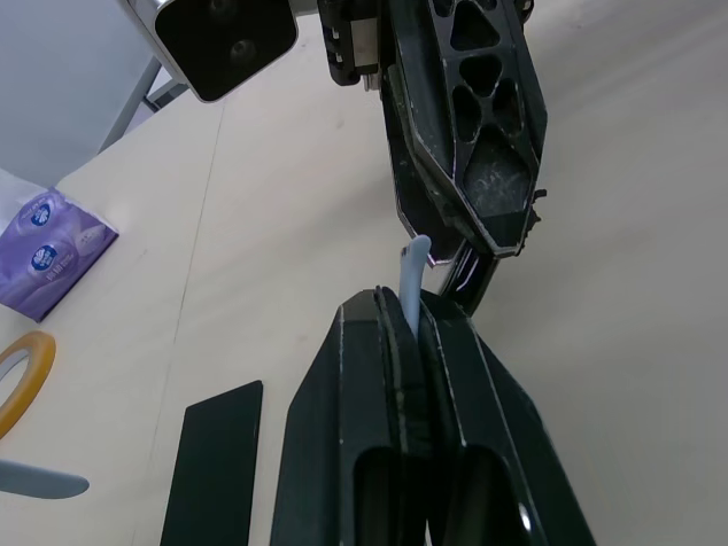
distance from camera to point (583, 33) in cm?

26.1cm

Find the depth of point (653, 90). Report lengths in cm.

21.0cm

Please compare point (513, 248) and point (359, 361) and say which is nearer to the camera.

Point (359, 361)

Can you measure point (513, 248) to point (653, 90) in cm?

18.2cm

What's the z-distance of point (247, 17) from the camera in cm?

12.6cm

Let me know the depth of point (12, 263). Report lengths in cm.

42.6cm

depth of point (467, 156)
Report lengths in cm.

8.9cm

